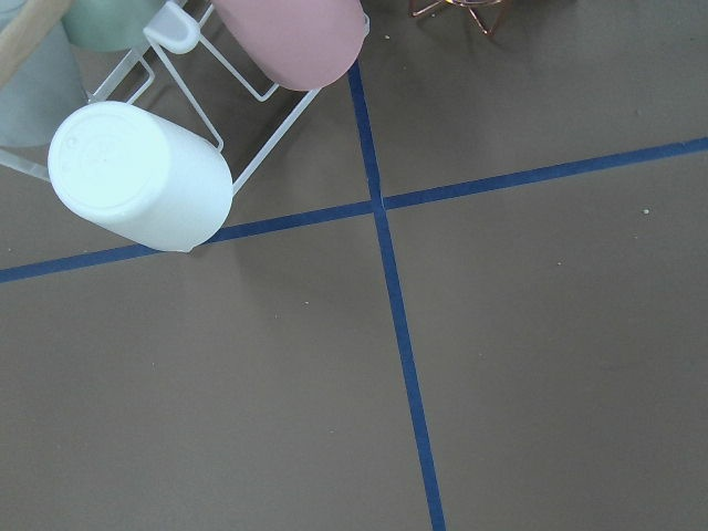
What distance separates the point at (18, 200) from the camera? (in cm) 40.4 cm
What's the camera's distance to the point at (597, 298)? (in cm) 38.6 cm
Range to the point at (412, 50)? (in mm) 397 mm
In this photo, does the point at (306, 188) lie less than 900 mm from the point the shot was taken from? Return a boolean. true
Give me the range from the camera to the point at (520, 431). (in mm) 385 mm
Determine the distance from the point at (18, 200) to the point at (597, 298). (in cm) 45.4 cm
